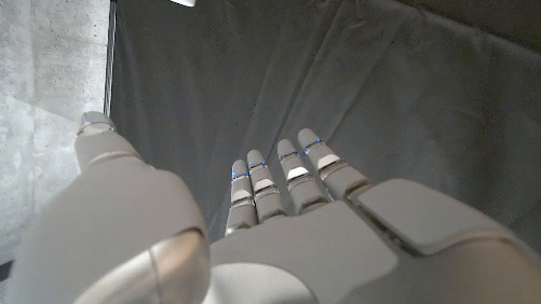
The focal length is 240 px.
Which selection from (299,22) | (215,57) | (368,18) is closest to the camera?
(368,18)

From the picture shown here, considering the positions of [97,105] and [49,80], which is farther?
[97,105]

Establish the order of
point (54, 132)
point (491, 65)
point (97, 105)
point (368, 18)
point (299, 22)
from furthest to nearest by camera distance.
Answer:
1. point (97, 105)
2. point (54, 132)
3. point (299, 22)
4. point (368, 18)
5. point (491, 65)

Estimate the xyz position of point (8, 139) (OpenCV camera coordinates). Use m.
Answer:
(-0.976, -0.043, 0.778)

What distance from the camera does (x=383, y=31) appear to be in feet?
1.439

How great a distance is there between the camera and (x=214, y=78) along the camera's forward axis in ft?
2.081

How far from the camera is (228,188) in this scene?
67.4 cm

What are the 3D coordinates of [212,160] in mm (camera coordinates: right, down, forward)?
(-174, 22, 688)

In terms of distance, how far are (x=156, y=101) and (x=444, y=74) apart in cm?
75.4

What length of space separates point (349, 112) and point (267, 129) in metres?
0.185

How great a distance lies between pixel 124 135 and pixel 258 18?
0.712m

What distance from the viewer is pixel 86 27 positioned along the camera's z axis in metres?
0.840

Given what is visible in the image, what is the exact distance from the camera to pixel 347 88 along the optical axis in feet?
1.577

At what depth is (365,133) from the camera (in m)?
0.479

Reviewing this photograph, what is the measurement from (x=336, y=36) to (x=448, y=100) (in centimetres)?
20.8

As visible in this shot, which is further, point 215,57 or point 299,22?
point 215,57

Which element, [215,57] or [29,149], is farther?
[29,149]

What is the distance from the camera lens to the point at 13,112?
758 millimetres

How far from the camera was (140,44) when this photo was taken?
0.769 metres

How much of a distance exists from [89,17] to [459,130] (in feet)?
3.755

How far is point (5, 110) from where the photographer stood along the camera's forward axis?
0.738m

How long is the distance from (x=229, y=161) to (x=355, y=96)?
13.67 inches

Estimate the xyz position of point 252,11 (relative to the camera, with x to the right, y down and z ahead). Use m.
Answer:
(-0.045, -0.293, 0.548)
